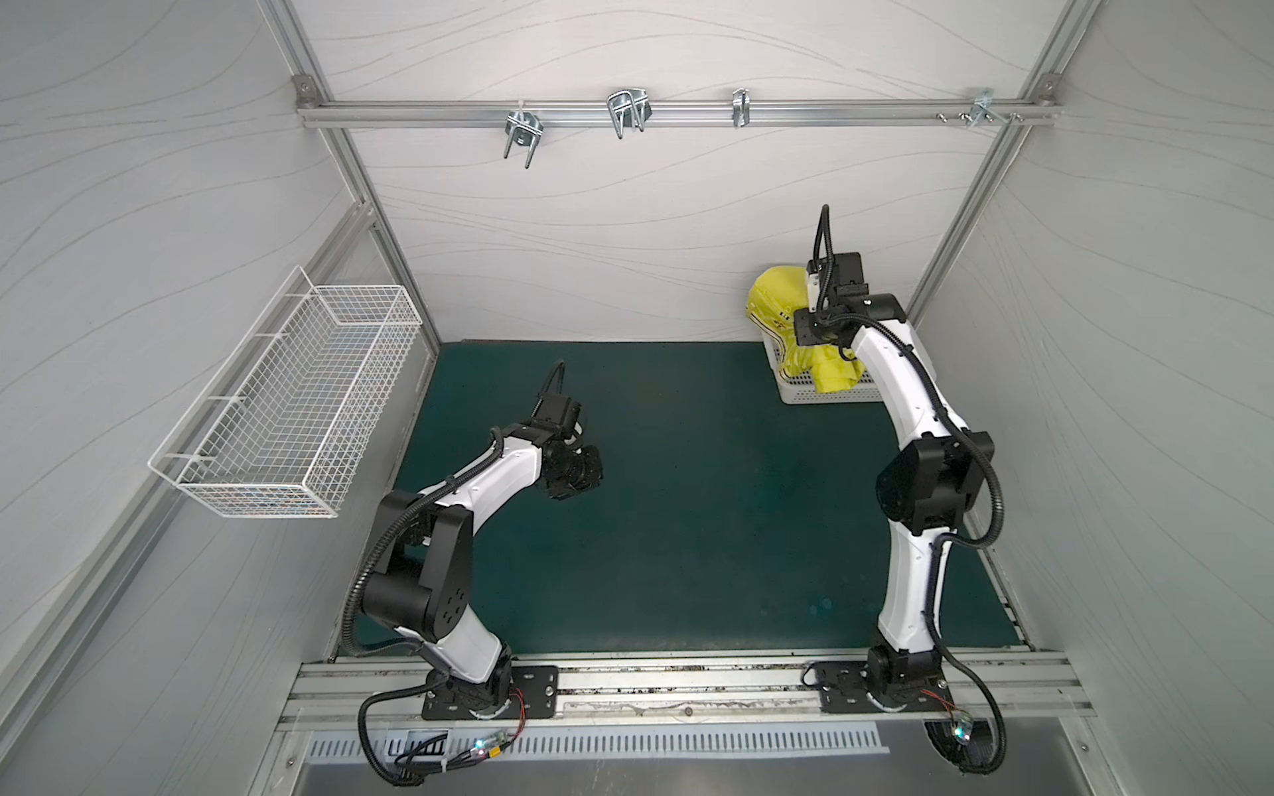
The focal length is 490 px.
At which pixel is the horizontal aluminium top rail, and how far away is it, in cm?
(609, 114), 68.5 cm
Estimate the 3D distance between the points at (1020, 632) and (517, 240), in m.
1.19
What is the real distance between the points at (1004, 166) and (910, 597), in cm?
79.2
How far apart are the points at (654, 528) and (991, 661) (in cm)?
59.4
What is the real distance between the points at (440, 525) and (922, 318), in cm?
115.2
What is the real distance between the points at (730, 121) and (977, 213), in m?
0.55
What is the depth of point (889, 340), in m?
0.62
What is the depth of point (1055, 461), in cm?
79.4
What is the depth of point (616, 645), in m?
0.80
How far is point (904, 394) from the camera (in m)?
0.59
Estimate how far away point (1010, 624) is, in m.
0.83
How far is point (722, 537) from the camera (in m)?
0.93
